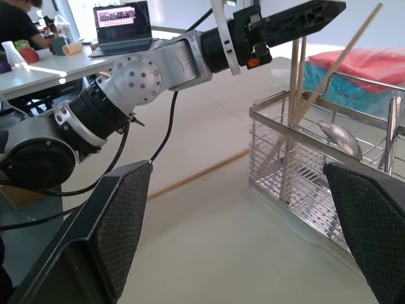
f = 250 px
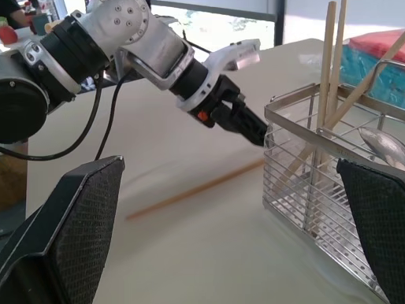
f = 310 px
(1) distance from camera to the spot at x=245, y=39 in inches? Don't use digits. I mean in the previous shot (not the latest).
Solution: ten inches
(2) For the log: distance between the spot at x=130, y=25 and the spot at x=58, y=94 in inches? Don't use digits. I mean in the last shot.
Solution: four inches
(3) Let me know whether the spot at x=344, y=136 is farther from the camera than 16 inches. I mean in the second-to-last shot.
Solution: nope
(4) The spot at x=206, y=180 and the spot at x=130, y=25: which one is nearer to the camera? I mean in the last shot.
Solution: the spot at x=130, y=25
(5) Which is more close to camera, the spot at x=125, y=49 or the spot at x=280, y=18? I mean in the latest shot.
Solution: the spot at x=125, y=49
